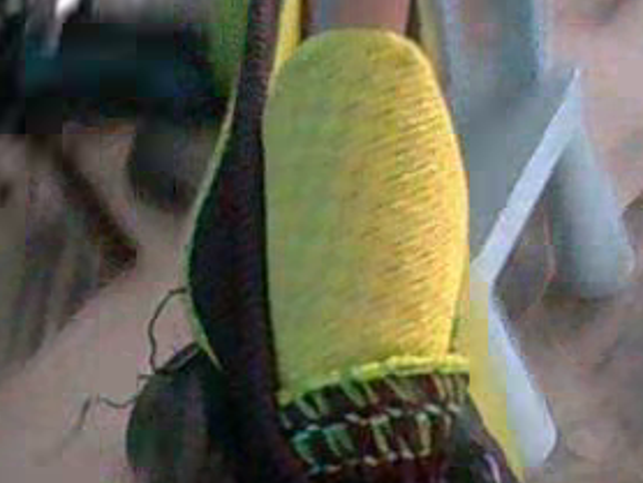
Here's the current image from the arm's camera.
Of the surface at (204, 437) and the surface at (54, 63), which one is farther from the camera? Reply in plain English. Comparing the surface at (54, 63) with the surface at (204, 437), the object at greater depth is the surface at (54, 63).
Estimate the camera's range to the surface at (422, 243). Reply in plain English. From the lens, the surface at (422, 243) is about 0.071 metres away.
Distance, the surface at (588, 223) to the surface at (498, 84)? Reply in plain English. A string stretched from the surface at (588, 223) to the surface at (498, 84) would measure 0.184 metres.
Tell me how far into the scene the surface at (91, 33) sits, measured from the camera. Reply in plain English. From the viewpoint of this photo, the surface at (91, 33) is 0.297 metres away.
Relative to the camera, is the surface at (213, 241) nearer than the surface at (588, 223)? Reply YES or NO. YES
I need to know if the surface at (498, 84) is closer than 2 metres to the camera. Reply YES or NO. YES
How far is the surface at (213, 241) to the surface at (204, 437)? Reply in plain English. The real-world distance between the surface at (213, 241) and the surface at (204, 437) is approximately 0.017 metres.
